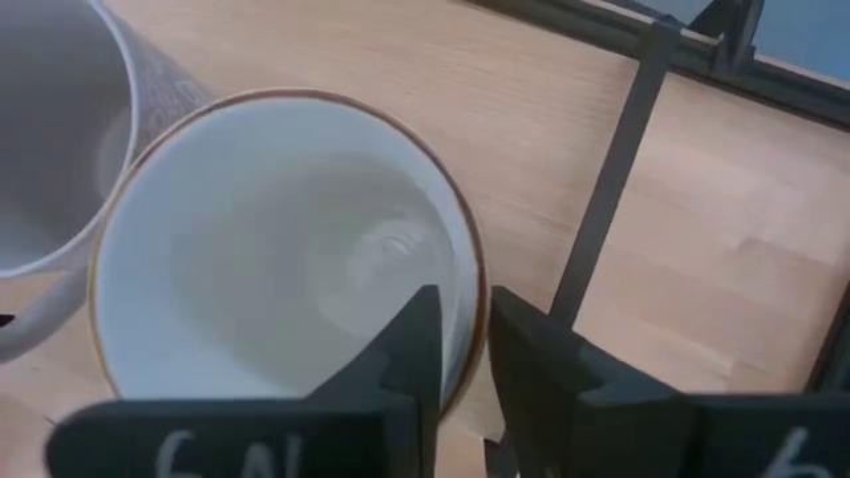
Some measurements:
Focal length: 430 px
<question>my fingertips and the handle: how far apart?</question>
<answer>17.7 centimetres</answer>
